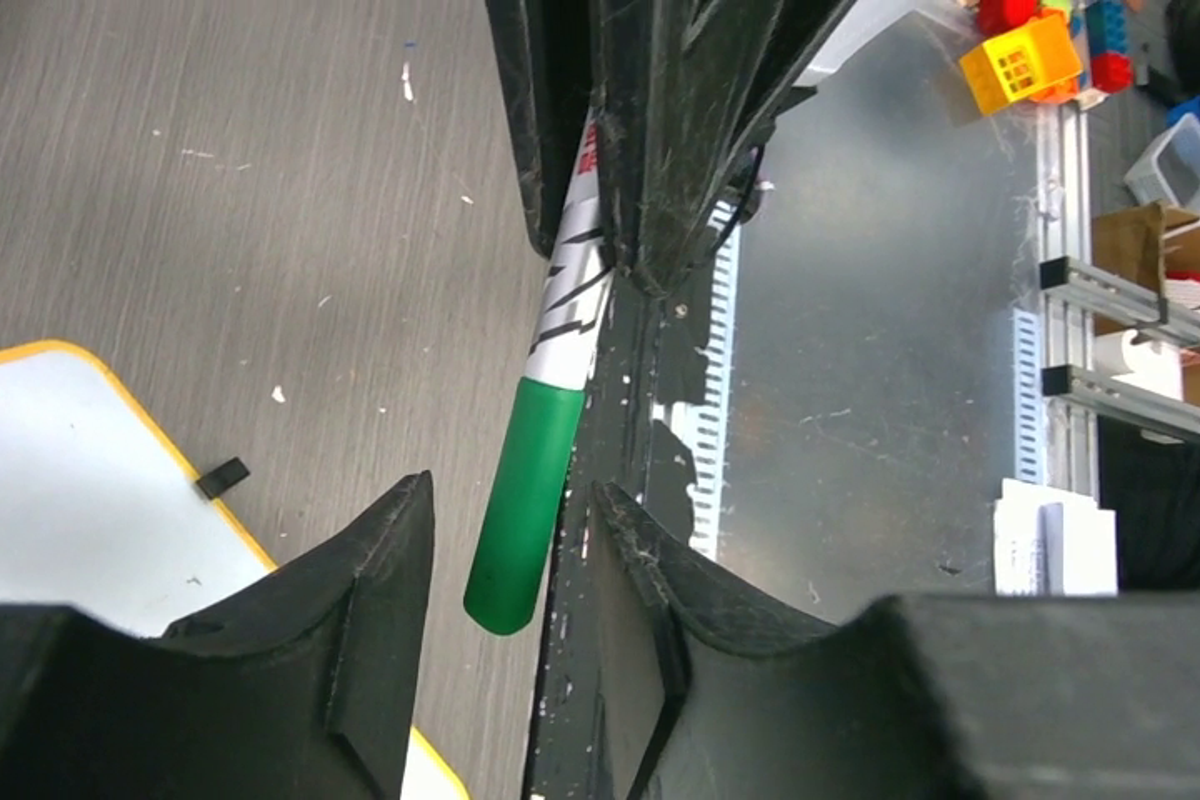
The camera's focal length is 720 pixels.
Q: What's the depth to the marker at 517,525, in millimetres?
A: roughly 116 millimetres
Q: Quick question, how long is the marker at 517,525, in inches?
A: roughly 2.8 inches
